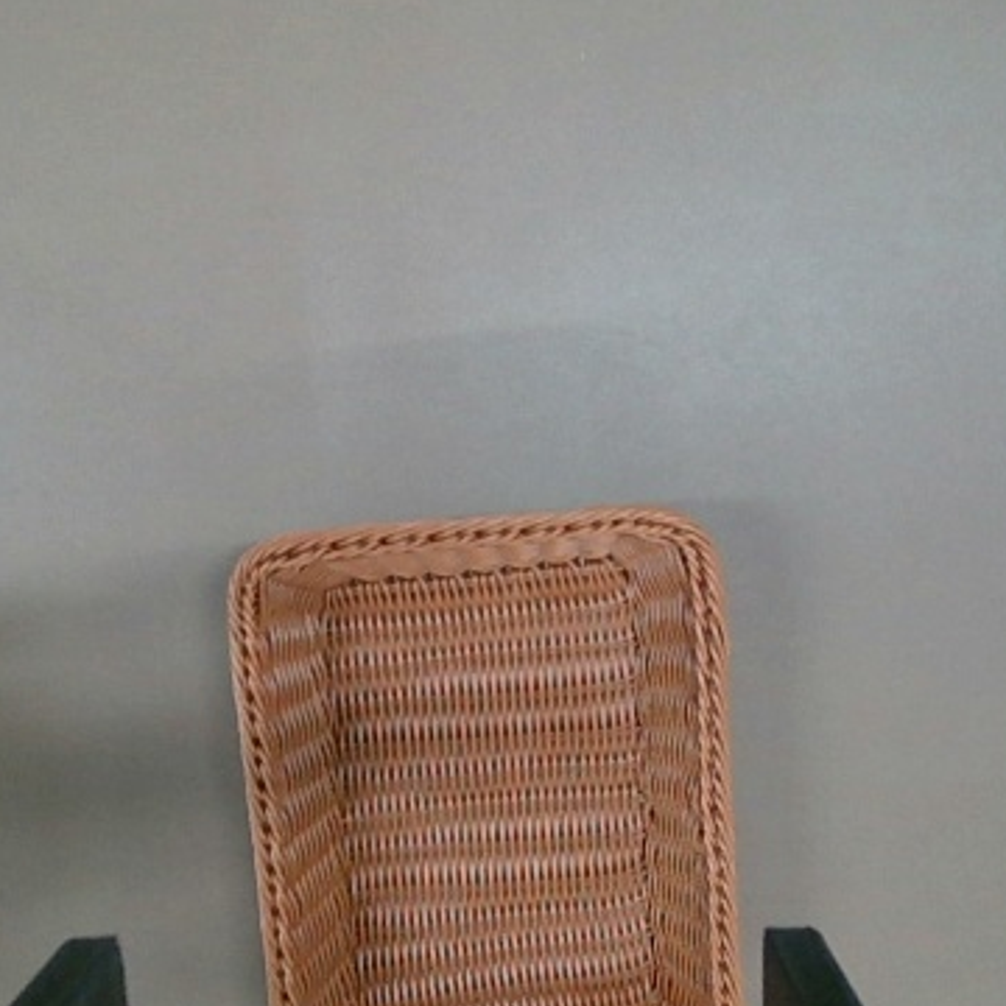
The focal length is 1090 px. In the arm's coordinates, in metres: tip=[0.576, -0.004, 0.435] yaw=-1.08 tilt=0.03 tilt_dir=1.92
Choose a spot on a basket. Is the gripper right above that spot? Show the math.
Basket: at (484, 705)
Where the gripper would land: (513, 580)
Offset right in the image ≈ -0.016 m
Offset up in the image ≈ -0.068 m
Image right, in the arm's axes = (cos(yaw), sin(yaw)) = (cos(-1.08), sin(-1.08)) = (0.471, -0.882)
Image up, in the arm's axes = (-sin(yaw), cos(yaw)) = (0.882, 0.471)
Move = offset right × image right + offset up × image up = -0.016 × (0.471, -0.882) + (-0.068) × (0.882, 0.471) = (-0.068, -0.018) m
Goal = tip + move = (0.576, -0.004) + (-0.068, -0.018) = (0.508, -0.022) m
Distance to move = √((-0.068)² + (-0.018)²) = 0.070 m
Lined up (within 0.02 m)? 0.070 ≥ 0.02, so no
